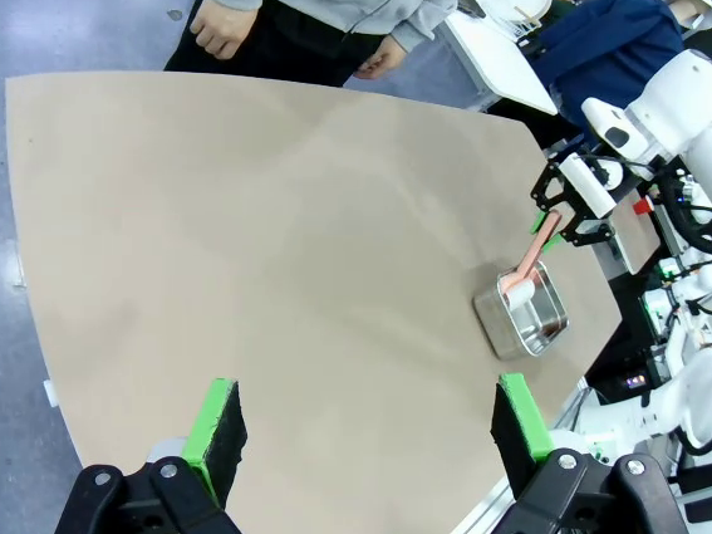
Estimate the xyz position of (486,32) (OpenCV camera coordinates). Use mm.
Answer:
(453, -816, 1395)

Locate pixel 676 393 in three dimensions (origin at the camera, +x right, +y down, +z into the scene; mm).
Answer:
(727, 291, 828)

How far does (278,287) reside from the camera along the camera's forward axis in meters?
0.44

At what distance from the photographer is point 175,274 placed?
375 mm

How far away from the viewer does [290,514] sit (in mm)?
348

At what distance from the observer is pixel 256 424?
367 millimetres

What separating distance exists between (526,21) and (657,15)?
60.2 centimetres

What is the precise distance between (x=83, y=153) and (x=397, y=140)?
46.6 centimetres

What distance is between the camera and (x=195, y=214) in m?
0.41

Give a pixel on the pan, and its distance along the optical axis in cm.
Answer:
(499, 321), 60.1 cm

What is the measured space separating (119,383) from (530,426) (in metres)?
0.30

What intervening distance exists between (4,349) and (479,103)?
1.61 m

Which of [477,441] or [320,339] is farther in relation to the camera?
[477,441]

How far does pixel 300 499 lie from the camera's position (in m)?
0.36

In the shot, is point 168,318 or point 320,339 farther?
point 320,339

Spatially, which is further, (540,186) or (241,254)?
(540,186)

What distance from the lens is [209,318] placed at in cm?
38.0

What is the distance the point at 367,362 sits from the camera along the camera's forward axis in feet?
1.55
